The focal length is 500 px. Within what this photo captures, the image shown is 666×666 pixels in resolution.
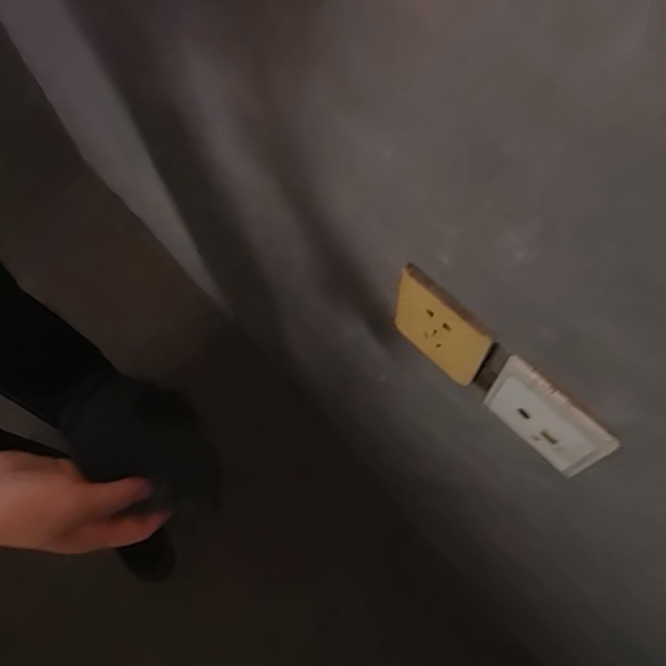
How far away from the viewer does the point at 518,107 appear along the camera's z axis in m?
0.214

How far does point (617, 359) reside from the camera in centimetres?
26.5

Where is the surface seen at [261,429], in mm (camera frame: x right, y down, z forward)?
(-169, 230, 1180)

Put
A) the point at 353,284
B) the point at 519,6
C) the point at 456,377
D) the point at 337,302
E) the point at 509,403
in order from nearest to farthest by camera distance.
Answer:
the point at 519,6, the point at 509,403, the point at 456,377, the point at 353,284, the point at 337,302

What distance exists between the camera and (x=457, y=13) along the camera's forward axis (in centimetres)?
21.2

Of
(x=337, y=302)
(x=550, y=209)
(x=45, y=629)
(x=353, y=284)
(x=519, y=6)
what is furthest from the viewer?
(x=45, y=629)

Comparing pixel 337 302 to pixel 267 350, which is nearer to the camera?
pixel 337 302

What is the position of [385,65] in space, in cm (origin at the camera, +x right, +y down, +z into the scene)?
(2.8, -14.1, 26.3)

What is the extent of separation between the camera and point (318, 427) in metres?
1.186

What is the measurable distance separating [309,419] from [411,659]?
1.735 ft

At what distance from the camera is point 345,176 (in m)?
0.373

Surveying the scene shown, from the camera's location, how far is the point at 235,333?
1.189 meters

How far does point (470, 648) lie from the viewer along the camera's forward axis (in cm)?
100.2

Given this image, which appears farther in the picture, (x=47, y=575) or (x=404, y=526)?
(x=47, y=575)

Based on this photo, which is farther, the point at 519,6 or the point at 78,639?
the point at 78,639

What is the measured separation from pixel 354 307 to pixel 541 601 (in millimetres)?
839

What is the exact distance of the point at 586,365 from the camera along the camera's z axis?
0.943 feet

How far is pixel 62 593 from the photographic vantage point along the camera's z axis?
1249mm

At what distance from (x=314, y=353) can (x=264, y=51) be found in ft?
1.651

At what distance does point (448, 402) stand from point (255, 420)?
0.764 meters

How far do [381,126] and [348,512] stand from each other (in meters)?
0.983

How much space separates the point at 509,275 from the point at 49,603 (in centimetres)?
141.1

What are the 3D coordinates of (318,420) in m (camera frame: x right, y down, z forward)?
(-0.034, 0.209, 1.186)
